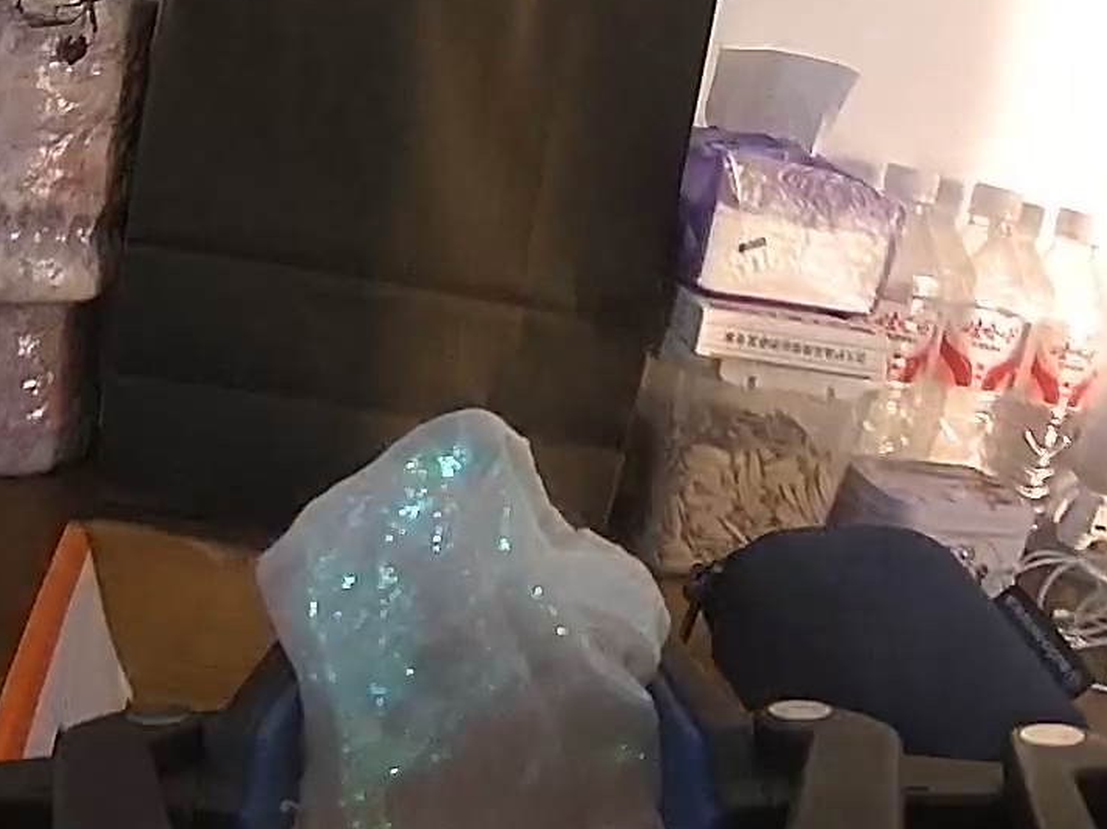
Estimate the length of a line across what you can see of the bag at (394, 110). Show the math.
Actual size ≈ 25.0 cm
Edges: (147, 70), (682, 158)
Size in the image = √((682 − 147)² + (158 − 70)²) = 542 px
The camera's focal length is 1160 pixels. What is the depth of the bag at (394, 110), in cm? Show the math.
Distance from the camera = focal length × actual size ÷ size in the image = 1160 × 25.0 ÷ 542 = 53.5 cm
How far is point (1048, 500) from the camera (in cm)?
70.3
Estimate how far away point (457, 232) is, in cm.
53.8
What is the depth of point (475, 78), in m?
0.522
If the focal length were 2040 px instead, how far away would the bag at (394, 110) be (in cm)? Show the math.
Distance from the camera = focal length × actual size ÷ size in the image = 2040 × 25.0 ÷ 542 = 94.1 cm
